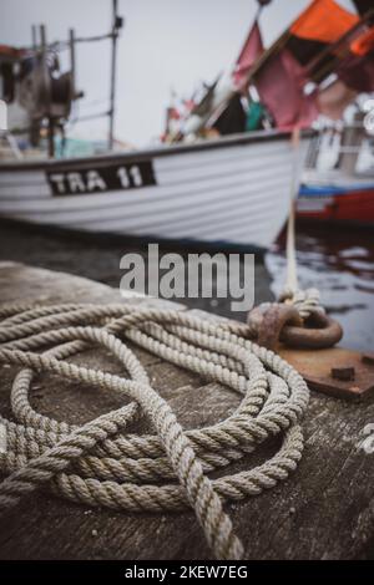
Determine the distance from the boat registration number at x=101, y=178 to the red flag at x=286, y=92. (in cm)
About 160.1 cm.
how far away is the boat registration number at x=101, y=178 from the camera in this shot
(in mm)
About 4481 mm.
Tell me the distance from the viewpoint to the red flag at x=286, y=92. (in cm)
About 414.9 cm.
